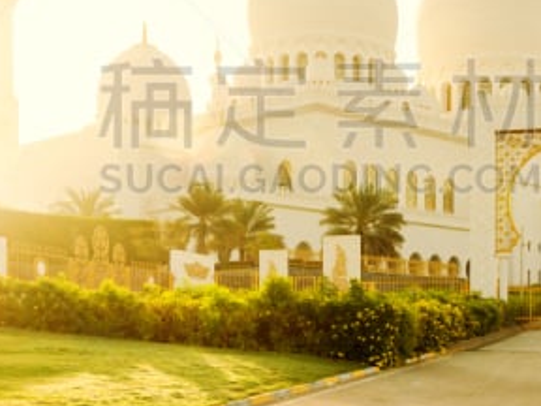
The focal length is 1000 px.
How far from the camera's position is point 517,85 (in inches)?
1944

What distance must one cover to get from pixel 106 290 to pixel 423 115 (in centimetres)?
2965

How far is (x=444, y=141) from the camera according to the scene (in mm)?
48677

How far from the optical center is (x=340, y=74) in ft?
161

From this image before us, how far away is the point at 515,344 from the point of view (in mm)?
24326

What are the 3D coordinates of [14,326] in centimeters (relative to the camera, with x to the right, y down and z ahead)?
(-516, 246, 2076)

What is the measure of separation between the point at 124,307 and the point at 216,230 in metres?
15.6

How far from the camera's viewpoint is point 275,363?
16.5 meters

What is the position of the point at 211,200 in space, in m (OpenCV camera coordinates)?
(-2.06, -0.12, 35.51)

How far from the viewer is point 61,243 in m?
32.6

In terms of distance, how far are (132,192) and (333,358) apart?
27.9 meters

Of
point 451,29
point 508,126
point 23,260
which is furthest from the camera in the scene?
point 451,29

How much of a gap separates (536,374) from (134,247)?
2046 cm

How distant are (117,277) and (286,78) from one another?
22.5 m

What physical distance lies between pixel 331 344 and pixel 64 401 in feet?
25.5

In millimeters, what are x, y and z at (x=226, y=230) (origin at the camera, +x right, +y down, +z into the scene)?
(-1535, 934, 35588)

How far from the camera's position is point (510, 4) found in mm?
51126

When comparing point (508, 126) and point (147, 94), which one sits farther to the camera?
point (147, 94)

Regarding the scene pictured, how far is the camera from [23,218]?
105 feet

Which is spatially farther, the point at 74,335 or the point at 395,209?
the point at 395,209

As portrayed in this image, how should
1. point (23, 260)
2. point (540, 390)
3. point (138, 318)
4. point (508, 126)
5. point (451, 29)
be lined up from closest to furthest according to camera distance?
point (540, 390) < point (138, 318) < point (23, 260) < point (508, 126) < point (451, 29)

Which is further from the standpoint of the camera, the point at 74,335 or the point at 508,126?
the point at 508,126

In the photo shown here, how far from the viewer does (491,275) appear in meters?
32.8
